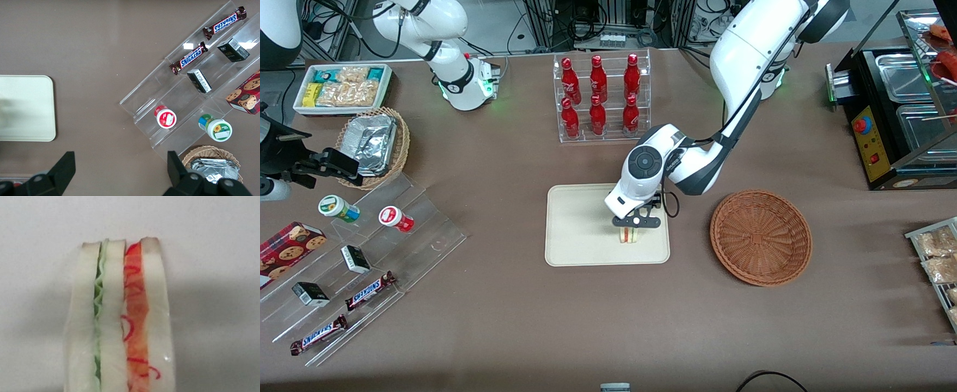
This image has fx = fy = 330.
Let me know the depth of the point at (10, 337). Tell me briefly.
Roughly 21.3 cm.
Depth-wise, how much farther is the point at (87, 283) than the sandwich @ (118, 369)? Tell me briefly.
Approximately 3.8 cm.
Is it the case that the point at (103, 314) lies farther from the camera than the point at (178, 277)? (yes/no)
No.
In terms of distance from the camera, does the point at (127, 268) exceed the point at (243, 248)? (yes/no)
No.
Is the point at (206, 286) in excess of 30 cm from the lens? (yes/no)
No.
